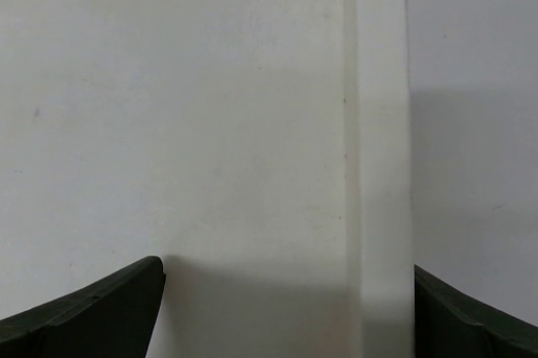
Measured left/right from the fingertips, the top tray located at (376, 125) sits 3.0 cm to the right.
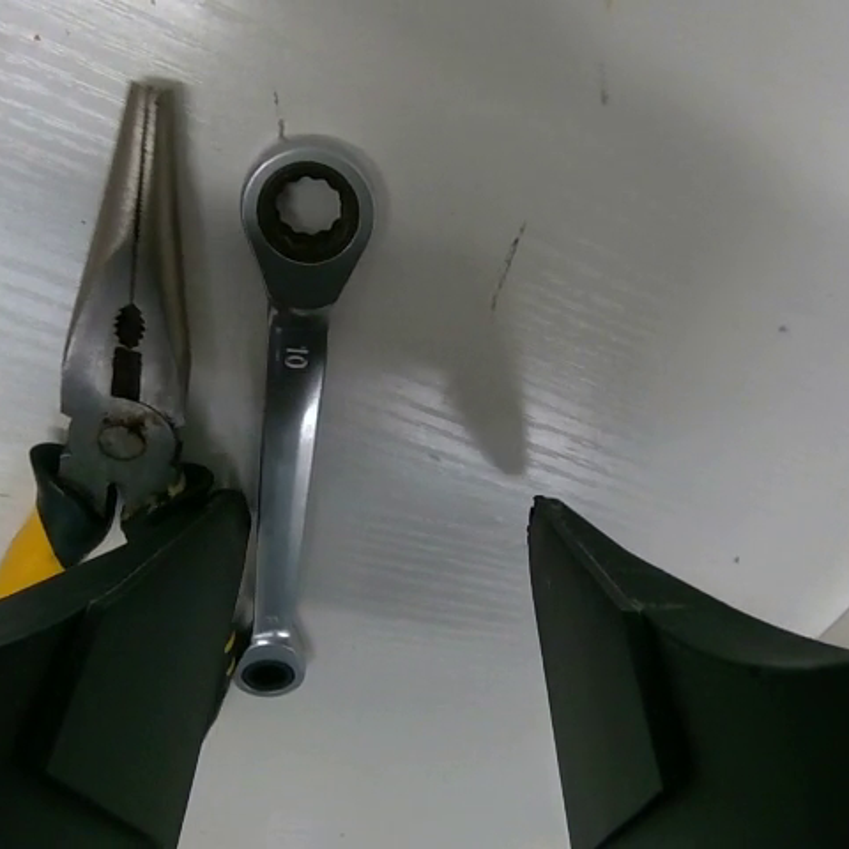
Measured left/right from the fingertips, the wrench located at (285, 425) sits 1.8 cm to the left.
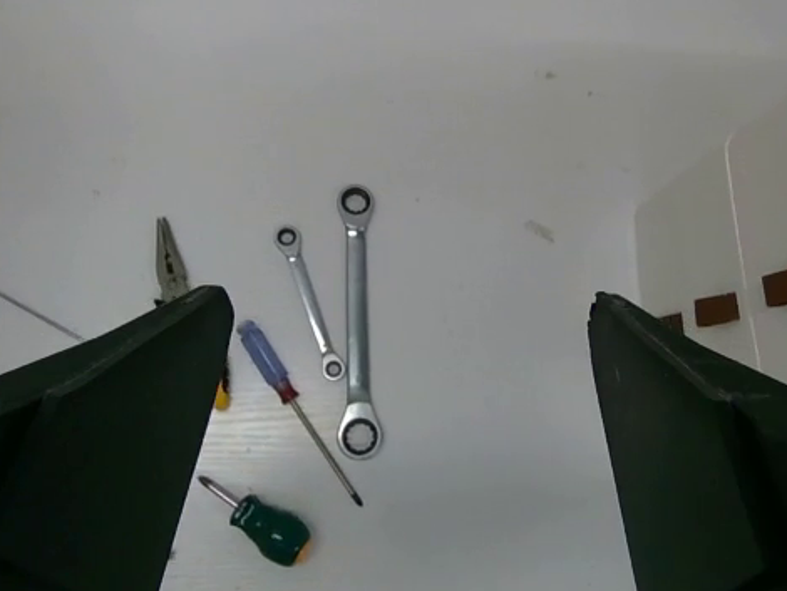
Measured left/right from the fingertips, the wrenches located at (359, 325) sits 5.5 cm to the left.
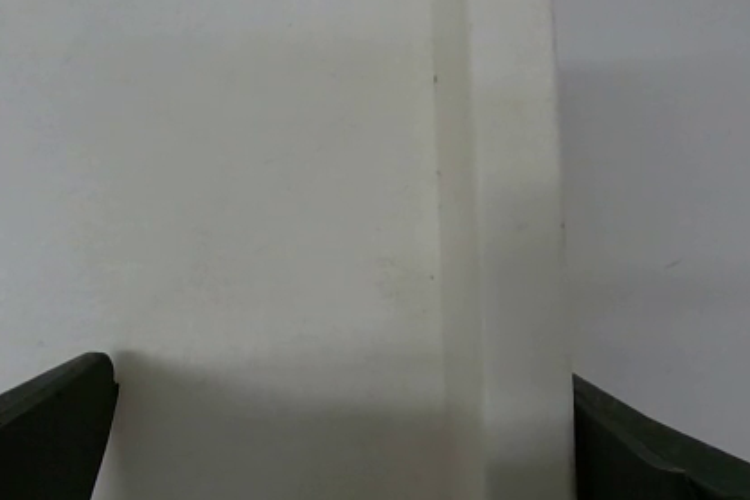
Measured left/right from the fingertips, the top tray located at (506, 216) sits 3.3 cm to the right.
